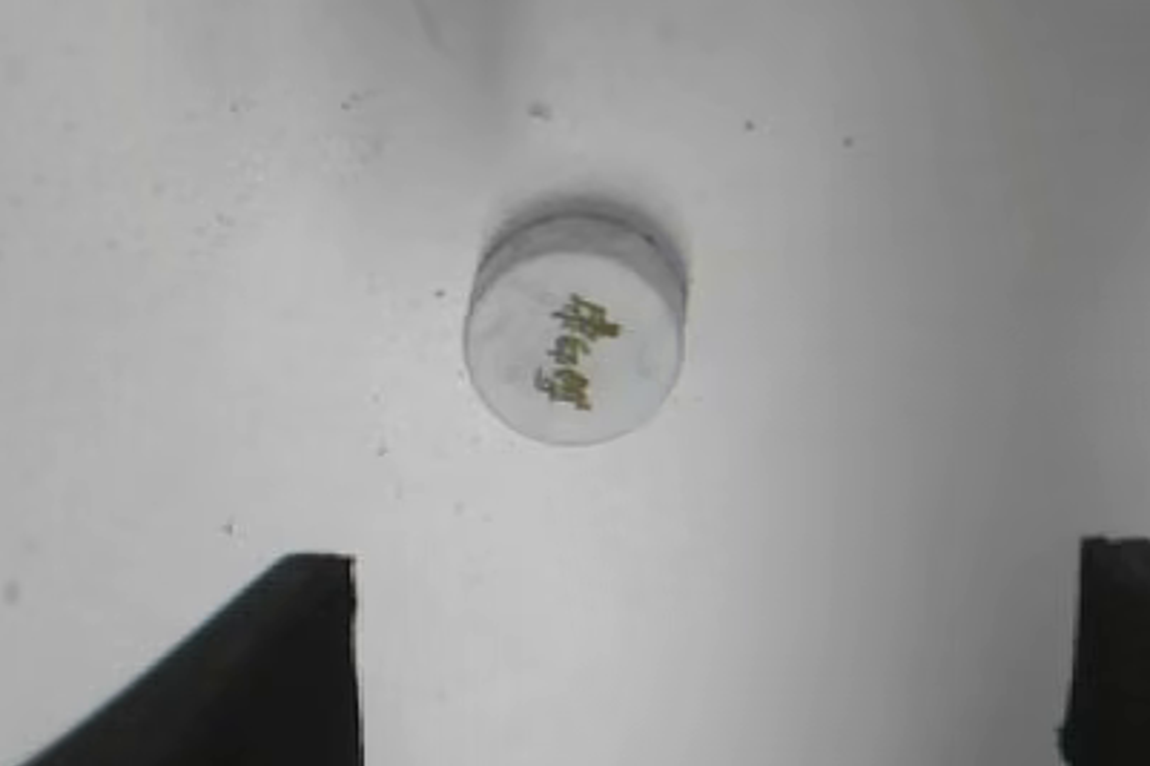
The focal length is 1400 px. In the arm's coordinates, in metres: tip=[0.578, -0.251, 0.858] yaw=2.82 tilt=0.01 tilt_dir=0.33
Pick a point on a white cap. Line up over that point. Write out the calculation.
White cap: at (575, 331)
Where the gripper would land: (718, 302)
Offset right in the picture ≈ -0.019 m
Offset up in the picture ≈ 0.001 m
Picture right, in the arm's axes = (cos(yaw), sin(yaw)) = (cos(2.82), sin(2.82)) = (-0.949, 0.316)
Picture up, in the arm's axes = (-sin(yaw), cos(yaw)) = (-0.316, -0.949)
Move = offset right × picture right + offset up × picture up = -0.019 × (-0.949, 0.316) + 0.001 × (-0.316, -0.949) = (0.018, -0.007) m
Goal = tip + move = (0.578, -0.251) + (0.018, -0.007) = (0.596, -0.258) m
Distance to move = √(0.018² + (-0.007)²) = 0.019 m
Already lined up (within 0.02 m)? 0.019 < 0.02, so yes
